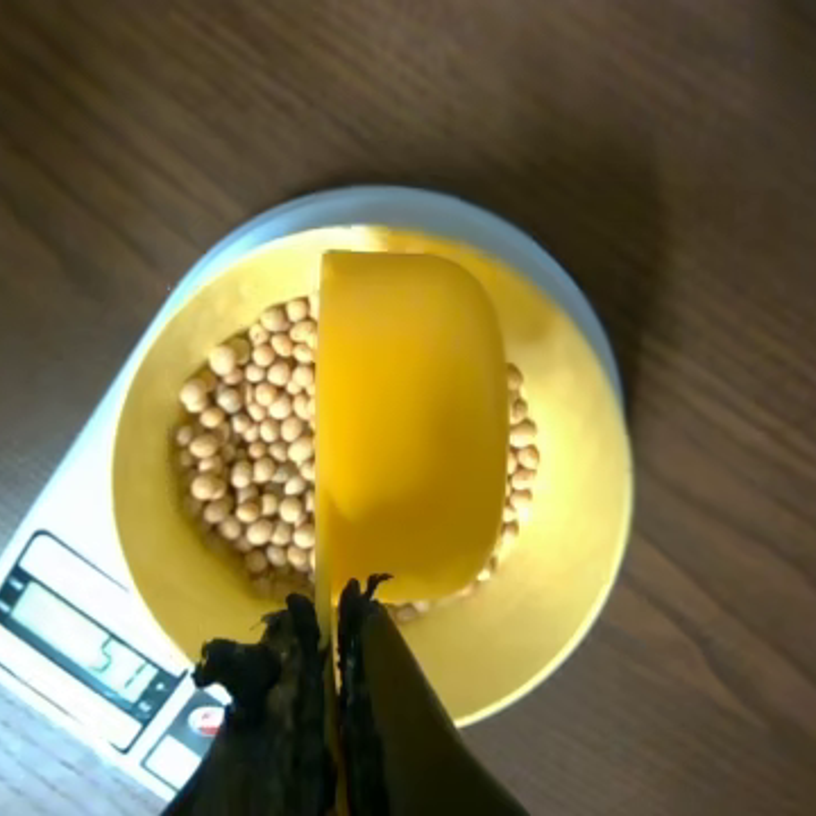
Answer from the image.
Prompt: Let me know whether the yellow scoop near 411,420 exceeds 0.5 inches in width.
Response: yep

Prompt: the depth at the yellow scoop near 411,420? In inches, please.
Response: 4.5 inches

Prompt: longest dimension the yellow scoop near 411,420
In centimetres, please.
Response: 5.6 centimetres

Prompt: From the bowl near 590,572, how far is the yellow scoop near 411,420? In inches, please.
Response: 3.2 inches

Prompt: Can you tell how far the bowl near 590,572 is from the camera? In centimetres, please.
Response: 16.9 centimetres

